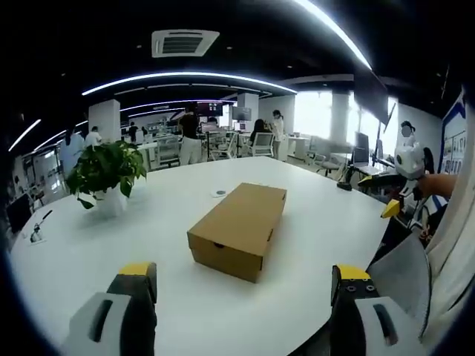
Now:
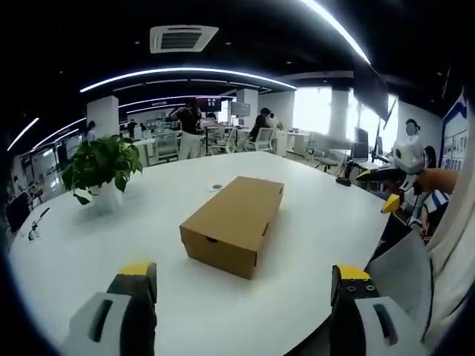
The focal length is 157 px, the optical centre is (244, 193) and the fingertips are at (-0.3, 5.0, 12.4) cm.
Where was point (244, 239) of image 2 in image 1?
[250, 245]
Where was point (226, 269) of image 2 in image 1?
[232, 273]
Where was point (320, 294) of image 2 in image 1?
[320, 297]
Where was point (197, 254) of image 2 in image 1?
[204, 258]
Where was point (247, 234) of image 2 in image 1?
[253, 240]
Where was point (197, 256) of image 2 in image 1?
[204, 261]
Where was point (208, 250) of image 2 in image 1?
[215, 255]
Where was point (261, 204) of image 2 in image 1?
[265, 210]
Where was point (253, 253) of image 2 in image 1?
[259, 257]
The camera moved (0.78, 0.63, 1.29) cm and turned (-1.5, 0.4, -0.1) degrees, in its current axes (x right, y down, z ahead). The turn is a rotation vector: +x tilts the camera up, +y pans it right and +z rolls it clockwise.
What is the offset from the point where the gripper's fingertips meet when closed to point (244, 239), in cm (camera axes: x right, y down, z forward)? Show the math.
Same point in image 1: (250, 245)
Lens distortion: small
Corrected for the turn = (250, 245) rotated by (1.5, -0.4, 0.1) degrees = (249, 240)
Parallax in x = 249 - 244 = 5 px, too small to triangulate
Depth by eye: about 25.9 cm
Right of the camera: about -0.1 cm
Down from the camera: about 7.8 cm
From the fingertips = (right, down, depth) - fingertips = (-0.1, 7.8, 25.9) - (-0.3, 5.0, 12.4) = (0.2, 2.8, 13.5) cm
Between the fingers? no
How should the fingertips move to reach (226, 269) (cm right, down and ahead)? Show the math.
Same point in image 1: (232, 273)
Lens distortion: small
Corrected for the turn = (232, 273) rotated by (1.5, -0.4, 0.1) degrees = (231, 268)
Parallax in x = 231 - 226 = 5 px, too small to triangulate
Depth by eye: about 28.9 cm
Right of the camera: about -3.7 cm
Down from the camera: about 15.3 cm
From the fingertips = (right, down, depth) - fingertips = (-3.7, 15.3, 28.9) - (-0.3, 5.0, 12.4) = (-3.4, 10.3, 16.5) cm
Between the fingers? no
